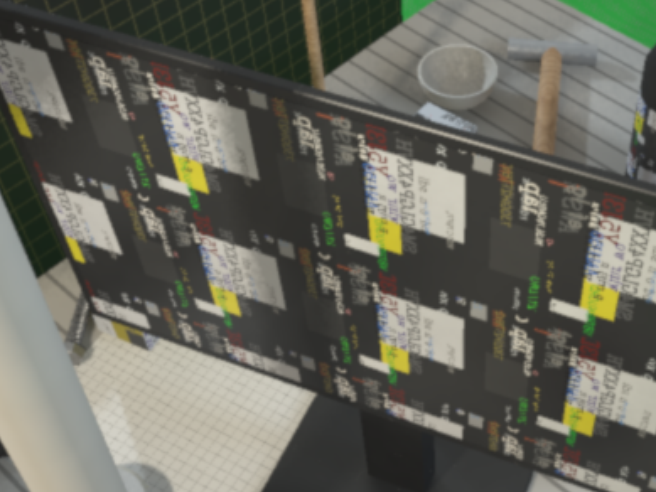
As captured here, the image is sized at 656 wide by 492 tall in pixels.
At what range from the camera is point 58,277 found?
3.844 feet

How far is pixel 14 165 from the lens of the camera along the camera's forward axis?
4.312 ft

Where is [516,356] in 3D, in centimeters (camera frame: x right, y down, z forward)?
(12.5, 7.4, 71.1)

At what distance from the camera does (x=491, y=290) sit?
2.194 ft

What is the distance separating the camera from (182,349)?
3.599 ft

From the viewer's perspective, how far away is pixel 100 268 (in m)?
0.883

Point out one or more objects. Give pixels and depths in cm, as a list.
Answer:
- bowl (457, 76): 130.8 cm
- monitor (410, 297): 71.5 cm

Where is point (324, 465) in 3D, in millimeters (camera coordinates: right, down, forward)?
(-2, 199, 988)

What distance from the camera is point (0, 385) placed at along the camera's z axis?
56.6 centimetres

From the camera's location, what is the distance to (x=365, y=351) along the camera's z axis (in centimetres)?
79.5

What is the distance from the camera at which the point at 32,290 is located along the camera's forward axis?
545 millimetres
